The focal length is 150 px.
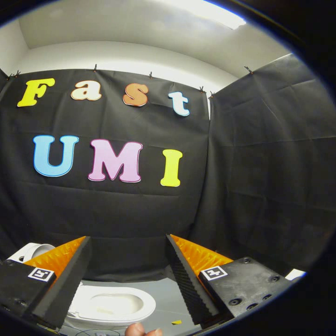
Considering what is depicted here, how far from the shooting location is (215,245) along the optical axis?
0.980 m

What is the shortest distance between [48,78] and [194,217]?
1936 millimetres

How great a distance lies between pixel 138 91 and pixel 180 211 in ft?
3.892

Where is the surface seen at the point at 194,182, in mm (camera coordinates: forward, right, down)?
(1216, 215, 132)

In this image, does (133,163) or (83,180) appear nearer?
(83,180)

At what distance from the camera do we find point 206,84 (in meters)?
1.581

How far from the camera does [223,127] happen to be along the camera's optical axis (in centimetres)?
122.3

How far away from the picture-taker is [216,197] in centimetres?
112.8

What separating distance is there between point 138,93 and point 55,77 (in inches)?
32.00

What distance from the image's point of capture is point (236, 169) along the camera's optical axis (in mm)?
1024

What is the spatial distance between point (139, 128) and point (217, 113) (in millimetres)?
769

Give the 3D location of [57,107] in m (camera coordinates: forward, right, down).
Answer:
(0.850, -0.801, -0.560)

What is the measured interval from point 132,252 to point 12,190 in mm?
1031

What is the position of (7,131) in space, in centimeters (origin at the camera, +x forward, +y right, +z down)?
(64.7, -119.0, -36.4)

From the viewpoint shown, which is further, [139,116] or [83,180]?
[139,116]

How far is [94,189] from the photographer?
0.880 m

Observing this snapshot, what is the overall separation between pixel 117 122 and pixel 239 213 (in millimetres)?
1114

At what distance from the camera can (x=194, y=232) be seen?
115.7cm

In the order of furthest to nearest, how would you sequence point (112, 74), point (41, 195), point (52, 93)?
point (112, 74)
point (52, 93)
point (41, 195)

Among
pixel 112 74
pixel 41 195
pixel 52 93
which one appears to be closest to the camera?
pixel 41 195

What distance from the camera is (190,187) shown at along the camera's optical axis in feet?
3.925

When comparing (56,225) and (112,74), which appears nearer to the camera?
(56,225)

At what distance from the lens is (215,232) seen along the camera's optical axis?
102.4cm
